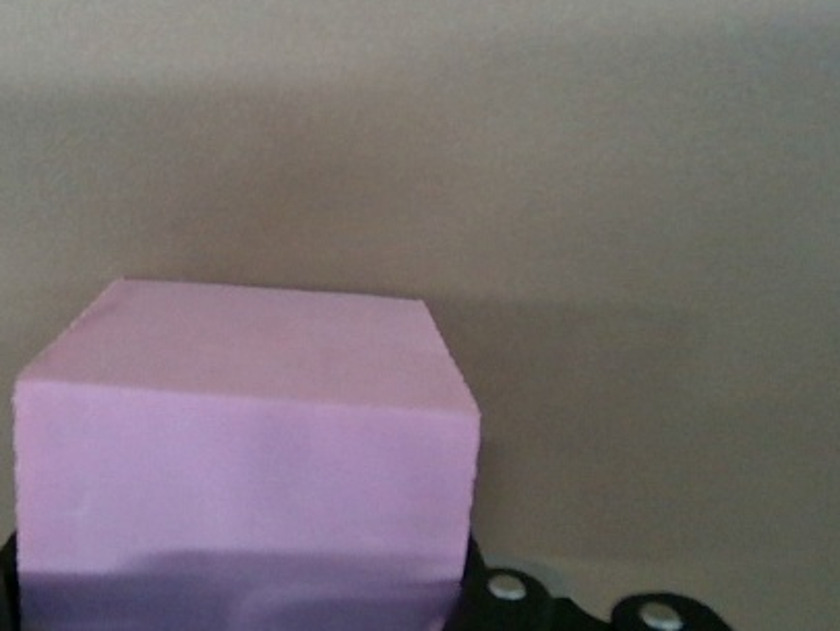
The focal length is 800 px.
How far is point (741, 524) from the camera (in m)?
0.172
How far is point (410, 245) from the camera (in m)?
0.156
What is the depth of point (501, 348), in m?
0.162
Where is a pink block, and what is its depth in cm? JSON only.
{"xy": [249, 460], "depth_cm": 10.4}
